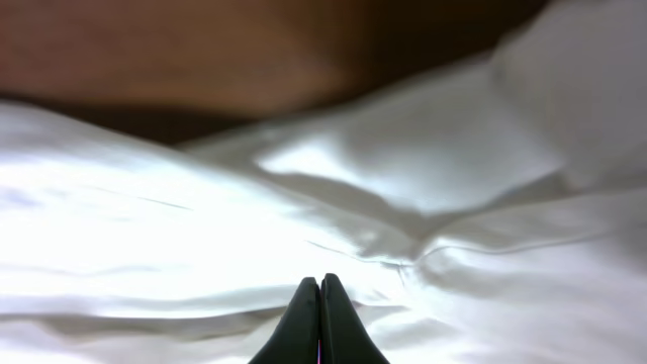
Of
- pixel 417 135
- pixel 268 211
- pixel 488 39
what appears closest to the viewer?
pixel 488 39

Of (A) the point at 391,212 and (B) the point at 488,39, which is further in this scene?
(A) the point at 391,212

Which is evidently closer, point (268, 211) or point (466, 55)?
point (466, 55)

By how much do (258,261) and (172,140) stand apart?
7.6cm

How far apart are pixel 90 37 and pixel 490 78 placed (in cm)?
17.4

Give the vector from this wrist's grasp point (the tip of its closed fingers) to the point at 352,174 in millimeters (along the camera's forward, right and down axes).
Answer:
(58, 15, -38)

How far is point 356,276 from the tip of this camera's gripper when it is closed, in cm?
8.0

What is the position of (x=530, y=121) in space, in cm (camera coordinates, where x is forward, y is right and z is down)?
(13.3, 8.6, -2.4)

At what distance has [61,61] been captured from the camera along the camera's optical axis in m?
0.154

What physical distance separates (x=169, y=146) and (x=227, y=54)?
5.5 centimetres

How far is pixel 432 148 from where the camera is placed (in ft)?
0.474

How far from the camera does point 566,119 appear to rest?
12.9cm

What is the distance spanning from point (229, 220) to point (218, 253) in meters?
0.023

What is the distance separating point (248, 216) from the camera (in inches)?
6.57

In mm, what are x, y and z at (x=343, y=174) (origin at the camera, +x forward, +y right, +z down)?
(153, 11, -3)

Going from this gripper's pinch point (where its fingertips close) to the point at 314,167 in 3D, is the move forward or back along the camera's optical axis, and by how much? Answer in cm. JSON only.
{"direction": "forward", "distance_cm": 5.8}

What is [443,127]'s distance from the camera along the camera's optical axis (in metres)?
0.140

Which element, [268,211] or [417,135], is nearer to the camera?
[417,135]

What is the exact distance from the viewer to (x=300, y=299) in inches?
3.00

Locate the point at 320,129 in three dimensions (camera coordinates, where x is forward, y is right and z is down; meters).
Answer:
(0.145, 0.000, -0.022)

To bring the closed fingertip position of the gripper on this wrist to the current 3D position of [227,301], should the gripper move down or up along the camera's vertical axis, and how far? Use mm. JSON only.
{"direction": "down", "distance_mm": 36}

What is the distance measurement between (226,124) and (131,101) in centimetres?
4.8

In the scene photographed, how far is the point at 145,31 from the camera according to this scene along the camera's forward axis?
14.2cm

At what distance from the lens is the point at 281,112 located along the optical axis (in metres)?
0.145

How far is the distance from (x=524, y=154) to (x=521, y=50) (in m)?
0.043

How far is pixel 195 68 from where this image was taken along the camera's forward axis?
0.144 metres

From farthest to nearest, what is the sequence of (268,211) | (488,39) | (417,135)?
(268,211) > (417,135) > (488,39)
